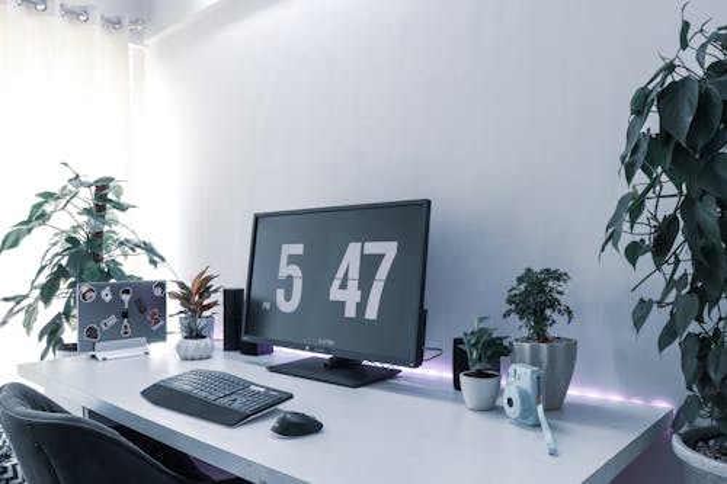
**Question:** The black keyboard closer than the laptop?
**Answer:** yep

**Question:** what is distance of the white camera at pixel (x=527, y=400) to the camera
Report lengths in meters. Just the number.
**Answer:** 1.97

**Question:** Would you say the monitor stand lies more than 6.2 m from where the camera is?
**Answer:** nope

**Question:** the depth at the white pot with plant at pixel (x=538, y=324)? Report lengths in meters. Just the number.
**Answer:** 2.13

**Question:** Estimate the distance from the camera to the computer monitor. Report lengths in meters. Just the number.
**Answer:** 2.53

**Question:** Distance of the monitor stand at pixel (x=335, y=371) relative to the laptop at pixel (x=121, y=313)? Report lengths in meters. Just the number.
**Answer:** 0.89

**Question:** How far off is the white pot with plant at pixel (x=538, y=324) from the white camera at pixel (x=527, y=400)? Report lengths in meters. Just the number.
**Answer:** 0.24

